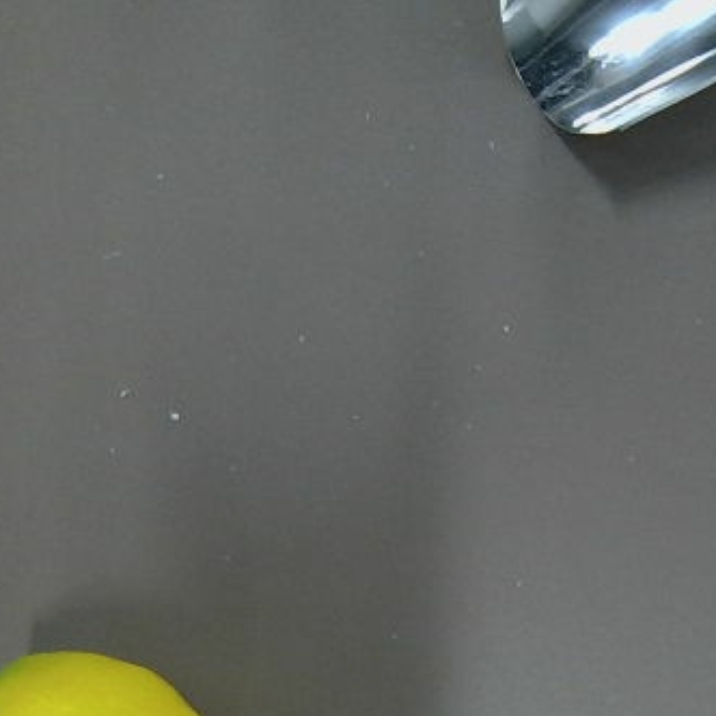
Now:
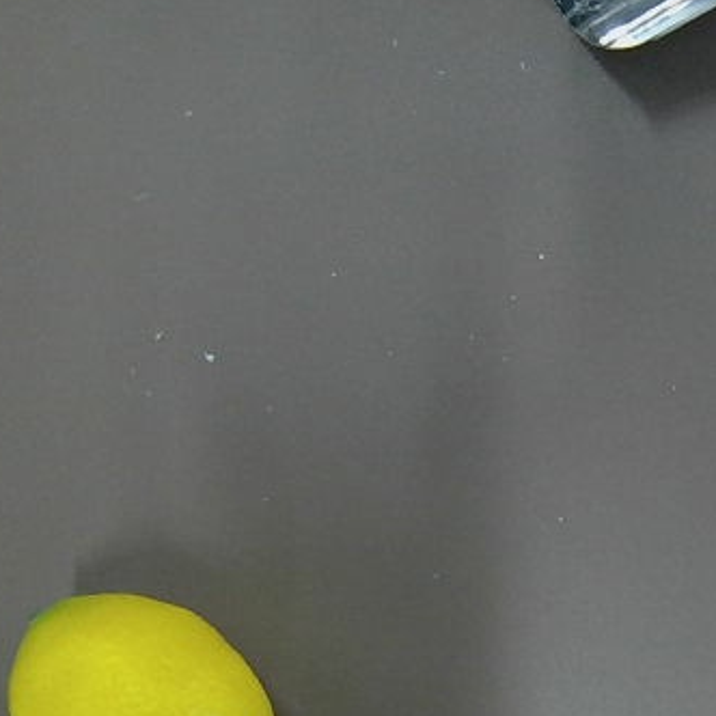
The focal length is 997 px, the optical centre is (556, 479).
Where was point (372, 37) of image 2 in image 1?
[346, 109]
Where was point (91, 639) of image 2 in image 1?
[49, 701]
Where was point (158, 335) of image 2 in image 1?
[124, 392]
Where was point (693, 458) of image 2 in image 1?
[649, 528]
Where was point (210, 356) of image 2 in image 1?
[175, 415]
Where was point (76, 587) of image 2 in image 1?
[34, 642]
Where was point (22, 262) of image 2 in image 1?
out of view
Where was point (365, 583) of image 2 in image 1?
[324, 643]
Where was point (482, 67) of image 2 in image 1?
[453, 143]
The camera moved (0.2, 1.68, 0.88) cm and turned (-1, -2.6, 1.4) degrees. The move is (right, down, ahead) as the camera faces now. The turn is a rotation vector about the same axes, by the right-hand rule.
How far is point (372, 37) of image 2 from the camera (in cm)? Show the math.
Same point in image 1: (346, 109)
Lens distortion: small
Corrected for the turn = (346, 109) rotated by (1, 2.6, -1.4) degrees = (382, 97)
Shift in y = 97 - 37 = 60 px
Pixels from centre = 97 - 479 = -382 px
Depth = (focal length * move down - pixels from centre * move ahead) / shift = (997 * 1.68 - (-382) * 0.88) / 60 = (1674.96 - (-336.16)) / 60 = 2011.12 / 60 = 33.5 cm
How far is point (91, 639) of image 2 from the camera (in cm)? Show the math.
Same point in image 1: (49, 701)
Lens distortion: small
Corrected for the turn = (49, 701) rotated by (1, 2.6, -1.4) degrees = (112, 690)
Shift in y = 690 - 639 = 51 px
Pixels from centre = 690 - 479 = 211 px
Depth = (focal length * move down - pixels from centre * move ahead) / shift = (997 * 1.68 - 211 * 0.88) / 51 = (1674.96 - 185.68) / 51 = 1489.28 / 51 = 29.2 cm
